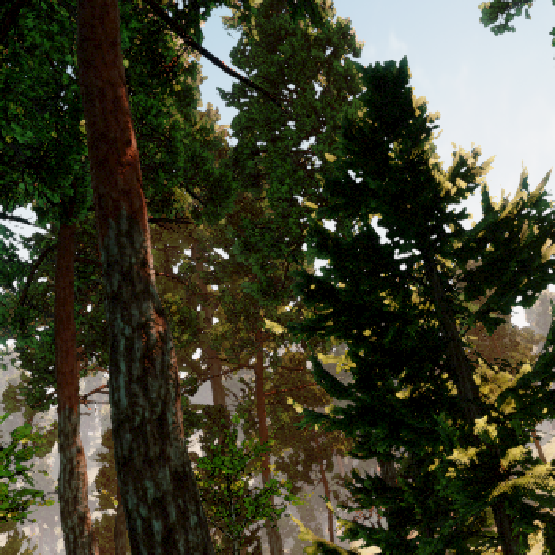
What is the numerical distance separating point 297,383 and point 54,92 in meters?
37.8

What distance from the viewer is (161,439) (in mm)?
5836

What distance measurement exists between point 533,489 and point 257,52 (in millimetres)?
24490

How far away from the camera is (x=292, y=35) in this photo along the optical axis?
25147 millimetres

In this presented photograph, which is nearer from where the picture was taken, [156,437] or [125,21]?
[156,437]

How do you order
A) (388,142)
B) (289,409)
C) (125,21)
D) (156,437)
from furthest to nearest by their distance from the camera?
(289,409) > (125,21) > (388,142) > (156,437)

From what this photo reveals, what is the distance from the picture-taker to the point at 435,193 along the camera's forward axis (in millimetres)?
7693

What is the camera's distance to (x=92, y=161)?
7.94 meters

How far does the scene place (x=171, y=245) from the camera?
57520mm

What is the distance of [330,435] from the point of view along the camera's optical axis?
43.4 meters

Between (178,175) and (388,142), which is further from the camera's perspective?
(178,175)

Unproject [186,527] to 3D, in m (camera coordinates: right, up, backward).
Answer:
(-1.01, -2.82, -5.48)

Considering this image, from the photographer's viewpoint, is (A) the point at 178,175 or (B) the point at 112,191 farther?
(A) the point at 178,175

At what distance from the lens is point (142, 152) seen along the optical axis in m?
22.3

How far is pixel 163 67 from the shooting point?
18.7m

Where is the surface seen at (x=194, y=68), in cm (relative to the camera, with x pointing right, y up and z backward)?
(-371, 958, -2561)

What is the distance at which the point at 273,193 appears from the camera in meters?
19.8

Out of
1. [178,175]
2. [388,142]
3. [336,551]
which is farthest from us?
[178,175]

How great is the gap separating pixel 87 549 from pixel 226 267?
2634 cm

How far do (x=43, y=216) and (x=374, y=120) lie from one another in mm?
18322

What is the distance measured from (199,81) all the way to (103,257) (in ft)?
216

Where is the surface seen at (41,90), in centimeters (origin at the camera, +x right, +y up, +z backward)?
(-755, 591, -1820)

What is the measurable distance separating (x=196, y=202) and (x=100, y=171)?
5488 centimetres
